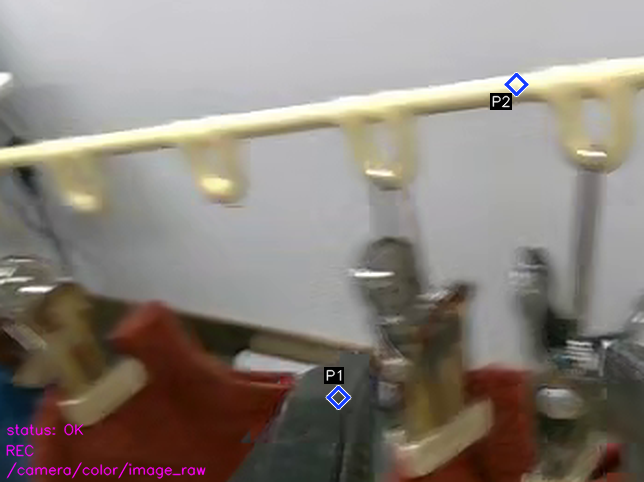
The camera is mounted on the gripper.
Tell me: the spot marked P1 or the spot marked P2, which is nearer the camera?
the spot marked P1
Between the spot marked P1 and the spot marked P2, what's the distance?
9.2 cm
